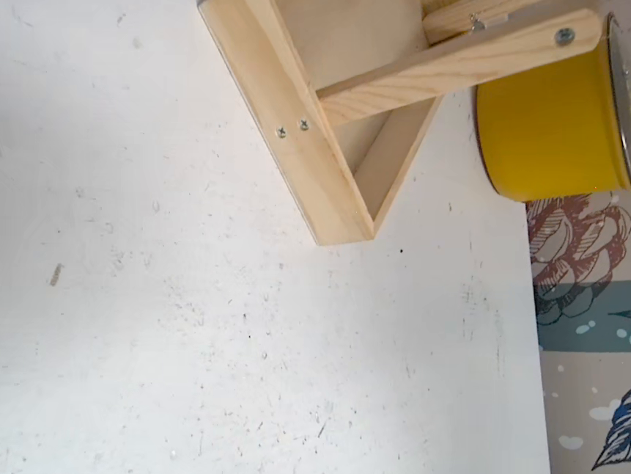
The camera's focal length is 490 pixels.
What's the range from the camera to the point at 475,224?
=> 56.6 centimetres
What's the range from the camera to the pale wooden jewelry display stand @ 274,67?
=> 25.5 centimetres
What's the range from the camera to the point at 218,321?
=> 23.8 centimetres
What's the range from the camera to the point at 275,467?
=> 26.2 centimetres
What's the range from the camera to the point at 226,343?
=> 24.1 centimetres
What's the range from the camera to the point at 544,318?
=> 78.5 centimetres
